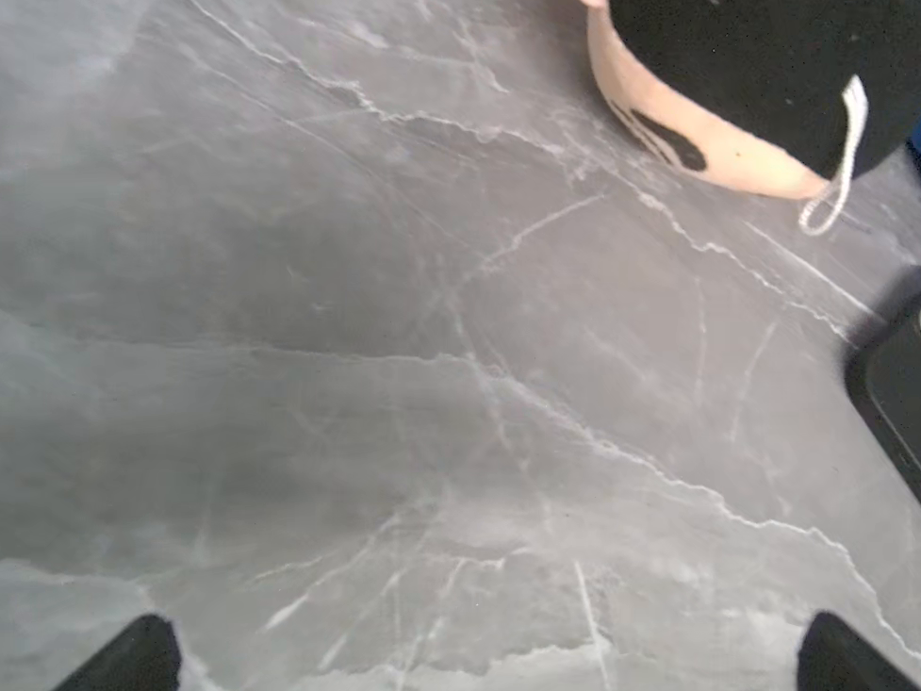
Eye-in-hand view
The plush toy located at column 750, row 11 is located 6.4 inches from the end effector's fingertips.
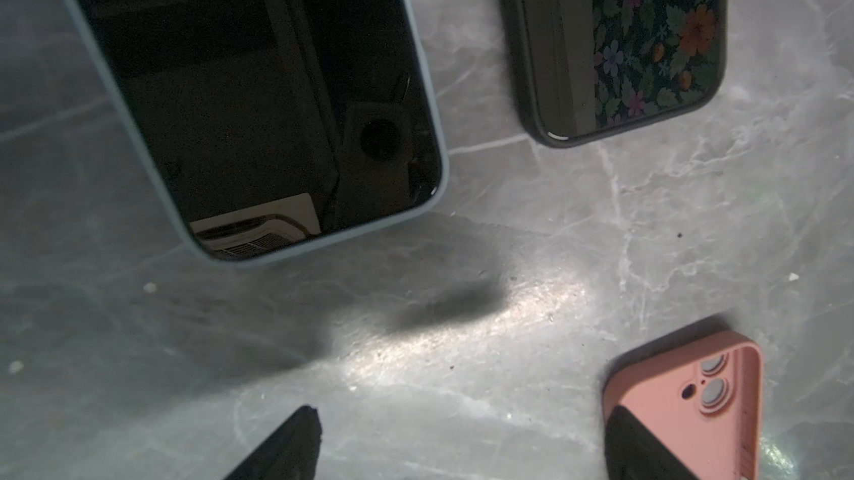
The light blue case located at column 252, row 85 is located 4.0 inches from the end effector's fingertips.
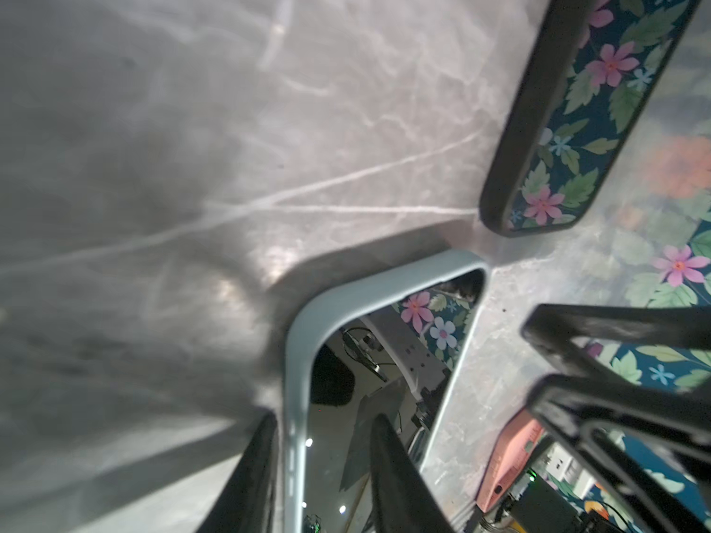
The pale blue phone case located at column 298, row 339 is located 1.4 inches from the end effector's fingertips.
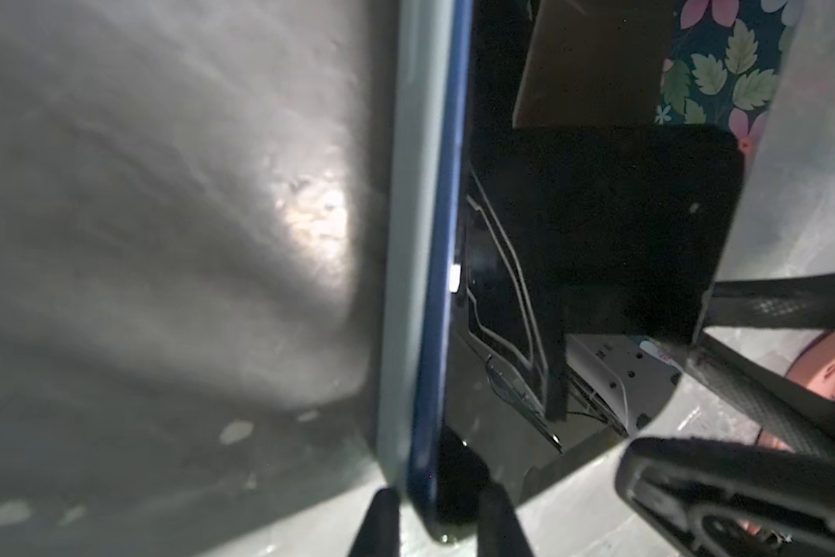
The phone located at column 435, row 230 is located 2.1 inches from the end effector's fingertips.
